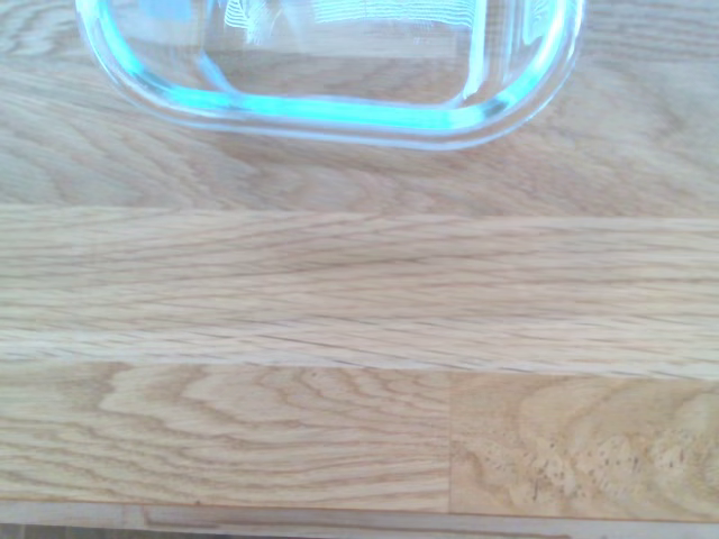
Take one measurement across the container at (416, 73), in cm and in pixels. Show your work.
True span ≈ 14.9 cm
Edges: (109, 74), (566, 74)
Apparent span = 566 - 109 = 457 px
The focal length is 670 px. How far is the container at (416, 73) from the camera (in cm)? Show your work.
Distance = focal length × true span / apparent span = 670 × 14.9 / 457 = 21.8 cm
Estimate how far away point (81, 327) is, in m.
0.22
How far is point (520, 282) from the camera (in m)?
0.22
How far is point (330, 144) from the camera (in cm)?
22.1
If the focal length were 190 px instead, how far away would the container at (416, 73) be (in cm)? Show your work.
Distance = focal length × true span / apparent span = 190 × 14.9 / 457 = 6.2 cm
